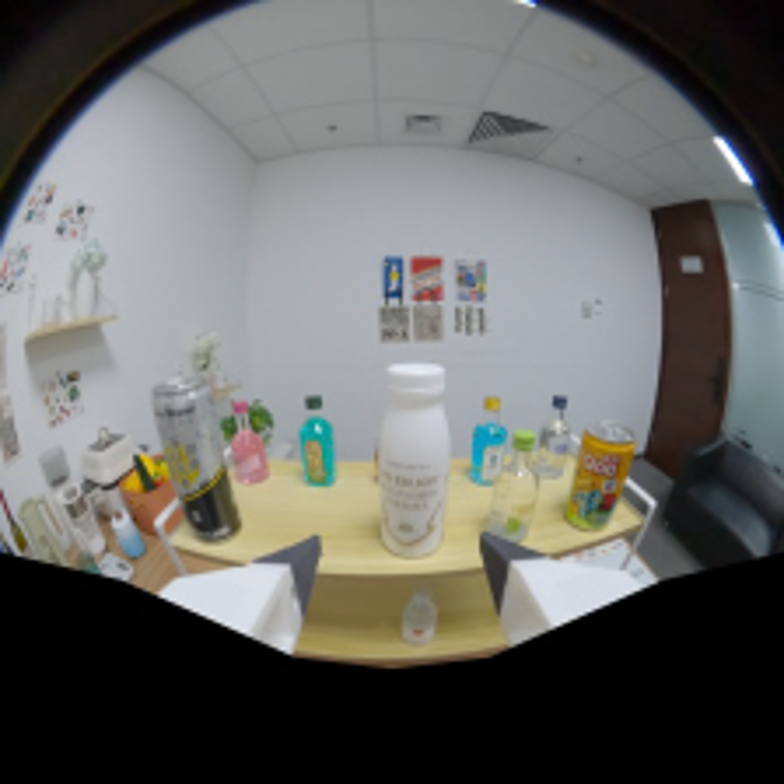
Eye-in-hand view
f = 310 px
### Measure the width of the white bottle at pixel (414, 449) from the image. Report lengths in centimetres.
About 4.8 centimetres.

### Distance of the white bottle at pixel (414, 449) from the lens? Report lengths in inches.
About 7.8 inches.

